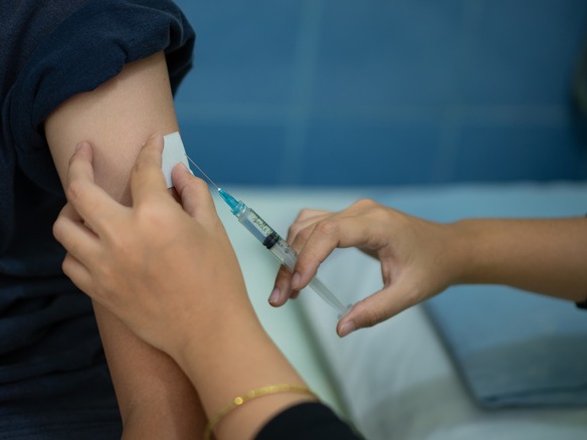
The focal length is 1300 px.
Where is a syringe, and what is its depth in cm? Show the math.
Pixel: (272, 242)
Endpoints: (188, 158), (343, 312)
Size in pixels = √((343 − 188)² + (312 − 158)²) = 218 px
Actual size ≈ 13.5 cm
Distance from the camera = focal length × actual size ÷ size in pixels = 1300 × 13.5 ÷ 218 = 80.5 cm
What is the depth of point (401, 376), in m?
1.115
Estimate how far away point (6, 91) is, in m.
0.789
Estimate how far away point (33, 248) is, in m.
0.880
